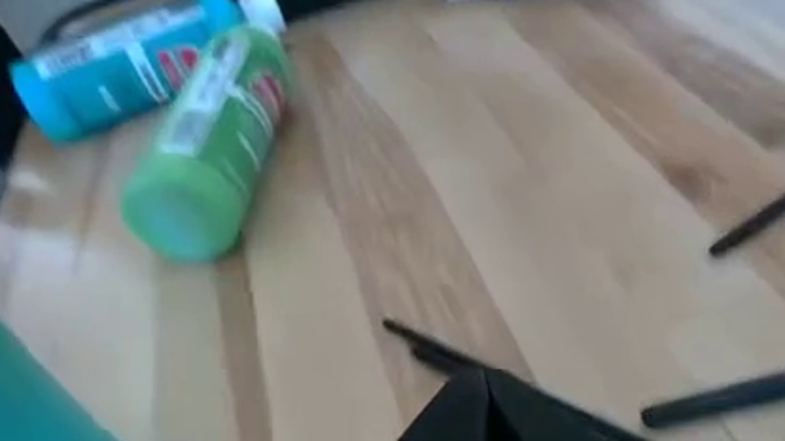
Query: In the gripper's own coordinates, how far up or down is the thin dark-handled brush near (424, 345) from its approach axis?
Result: Down: 4.1 cm
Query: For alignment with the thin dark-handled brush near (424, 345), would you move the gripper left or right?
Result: Left
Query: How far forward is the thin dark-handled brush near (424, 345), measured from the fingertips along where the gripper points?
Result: Roughly 10.3 cm
